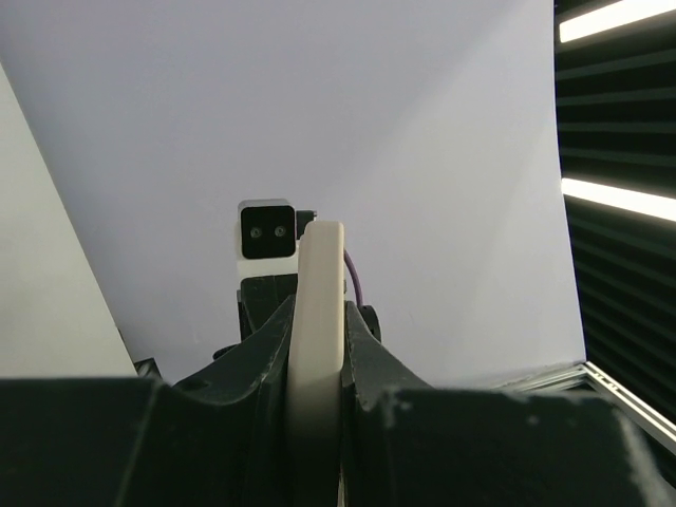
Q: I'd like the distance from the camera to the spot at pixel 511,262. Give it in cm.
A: roughly 89.3 cm
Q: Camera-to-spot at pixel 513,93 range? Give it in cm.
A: roughly 80.4 cm
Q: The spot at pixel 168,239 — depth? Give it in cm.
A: roughly 77.1 cm
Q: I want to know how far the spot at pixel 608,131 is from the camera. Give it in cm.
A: roughly 227.9 cm
